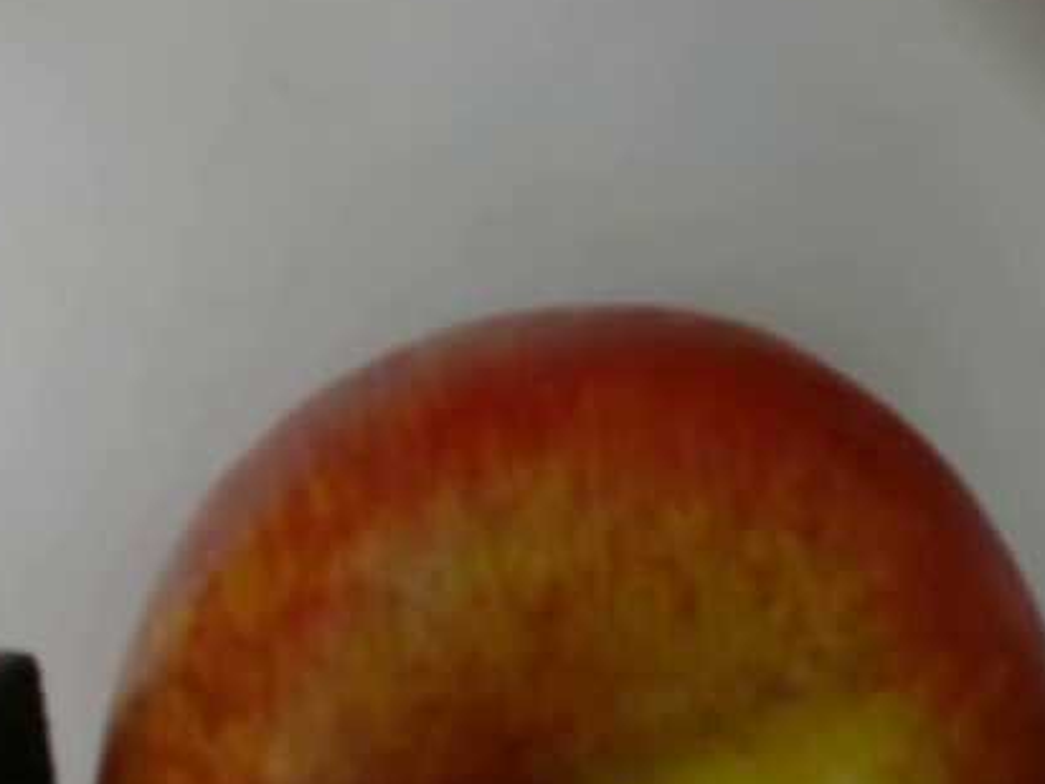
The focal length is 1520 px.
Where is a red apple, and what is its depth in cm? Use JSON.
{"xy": [571, 569], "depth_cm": 10.4}
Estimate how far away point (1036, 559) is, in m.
0.185
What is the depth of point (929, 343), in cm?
18.2
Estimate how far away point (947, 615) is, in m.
0.111
